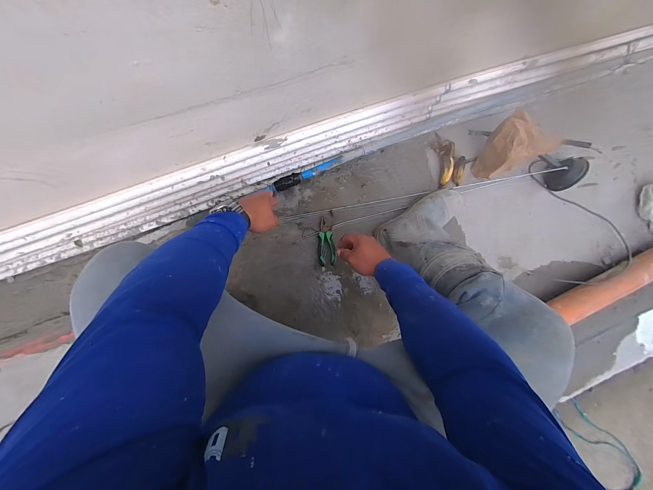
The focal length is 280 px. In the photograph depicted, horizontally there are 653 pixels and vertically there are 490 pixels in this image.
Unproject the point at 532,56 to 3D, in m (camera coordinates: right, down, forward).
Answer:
(0.508, -0.462, 0.688)

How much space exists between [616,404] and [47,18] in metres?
2.007

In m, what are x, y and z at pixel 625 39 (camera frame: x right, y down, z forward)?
(0.799, -0.549, 0.747)

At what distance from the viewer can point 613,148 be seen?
3.282 feet

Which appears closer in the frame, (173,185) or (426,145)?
(173,185)

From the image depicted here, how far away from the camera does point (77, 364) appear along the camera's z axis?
0.723 ft

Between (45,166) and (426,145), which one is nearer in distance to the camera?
(45,166)

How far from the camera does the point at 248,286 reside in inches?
34.40

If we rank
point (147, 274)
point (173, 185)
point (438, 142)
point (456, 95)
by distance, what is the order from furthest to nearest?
point (438, 142), point (456, 95), point (173, 185), point (147, 274)

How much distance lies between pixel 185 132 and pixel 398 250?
1.841 ft

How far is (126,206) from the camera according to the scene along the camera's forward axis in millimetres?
632

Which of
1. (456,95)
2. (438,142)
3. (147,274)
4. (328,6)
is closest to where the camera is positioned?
(147,274)

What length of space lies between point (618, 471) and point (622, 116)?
1.384m

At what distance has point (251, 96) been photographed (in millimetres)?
496

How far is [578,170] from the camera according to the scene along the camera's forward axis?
34.05 inches

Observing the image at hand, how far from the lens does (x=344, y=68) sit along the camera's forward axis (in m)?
0.502

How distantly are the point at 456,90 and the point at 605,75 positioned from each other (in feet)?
2.113

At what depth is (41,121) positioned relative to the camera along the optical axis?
1.291ft

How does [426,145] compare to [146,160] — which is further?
[426,145]

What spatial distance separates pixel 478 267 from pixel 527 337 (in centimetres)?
17.9

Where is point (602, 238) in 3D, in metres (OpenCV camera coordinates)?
(0.991, -0.023, 1.004)

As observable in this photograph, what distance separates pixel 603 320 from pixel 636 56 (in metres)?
0.847

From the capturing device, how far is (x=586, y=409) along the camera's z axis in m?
1.177
